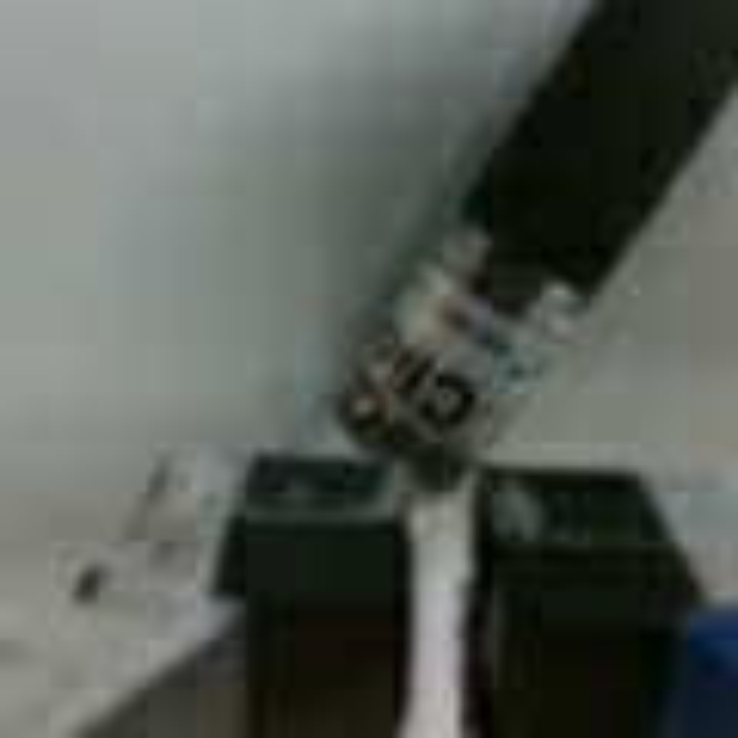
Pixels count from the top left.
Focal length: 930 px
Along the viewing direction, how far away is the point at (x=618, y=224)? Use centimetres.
Relative to the camera, the point at (x=618, y=224) sits at a depth of 6.3 centimetres.
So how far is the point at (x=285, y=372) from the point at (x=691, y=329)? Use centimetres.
Measured point to point, the point at (x=285, y=372) and the point at (x=691, y=329) are 3.3 centimetres apart.
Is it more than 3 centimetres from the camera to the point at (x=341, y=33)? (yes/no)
Yes
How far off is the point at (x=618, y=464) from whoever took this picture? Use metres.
The z-distance from the camera to the point at (x=618, y=464) is 0.080 metres.
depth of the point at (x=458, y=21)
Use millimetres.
The point at (x=458, y=21) is at a depth of 68 millimetres.
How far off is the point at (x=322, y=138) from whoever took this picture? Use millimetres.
The distance from the camera to the point at (x=322, y=138) is 71 millimetres.
